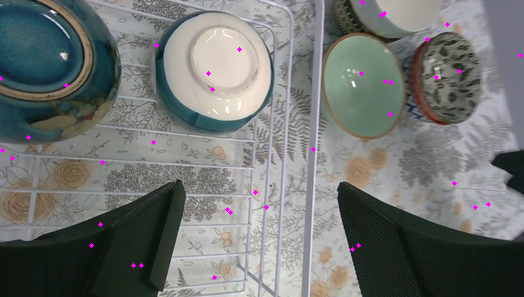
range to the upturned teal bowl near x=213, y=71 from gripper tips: 10.8 cm
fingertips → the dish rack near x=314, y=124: 8.6 cm
